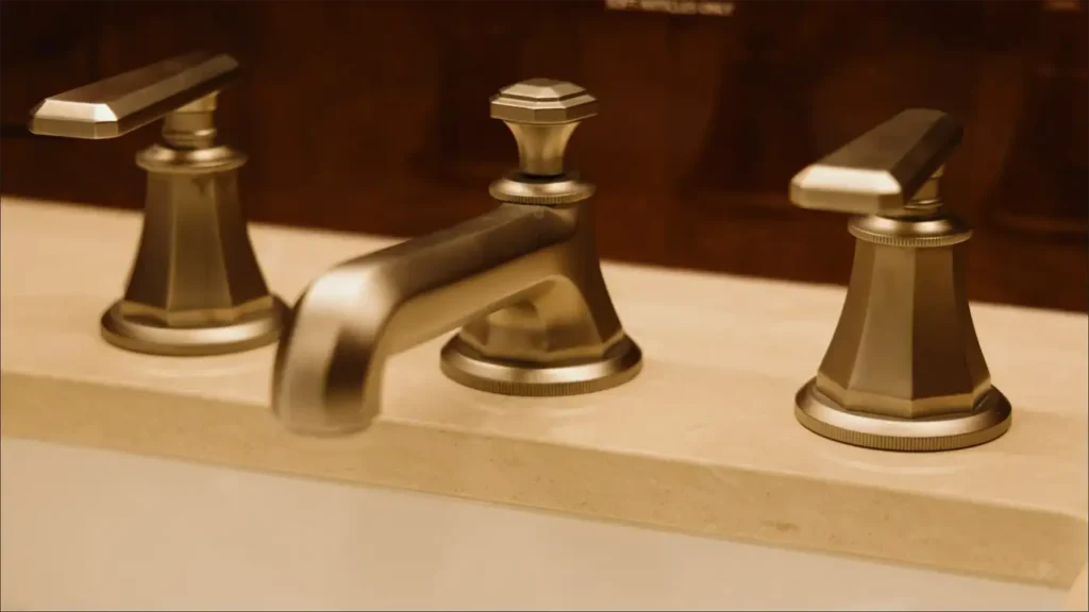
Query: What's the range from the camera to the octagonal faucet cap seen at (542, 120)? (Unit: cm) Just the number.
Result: 55.7
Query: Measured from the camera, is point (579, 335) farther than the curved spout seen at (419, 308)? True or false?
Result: True.
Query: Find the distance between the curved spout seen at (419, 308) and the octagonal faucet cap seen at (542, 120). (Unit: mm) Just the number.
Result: 87
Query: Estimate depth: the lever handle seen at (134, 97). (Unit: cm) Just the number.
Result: 55.2
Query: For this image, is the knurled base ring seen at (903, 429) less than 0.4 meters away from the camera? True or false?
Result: False.
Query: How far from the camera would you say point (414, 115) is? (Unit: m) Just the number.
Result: 0.670
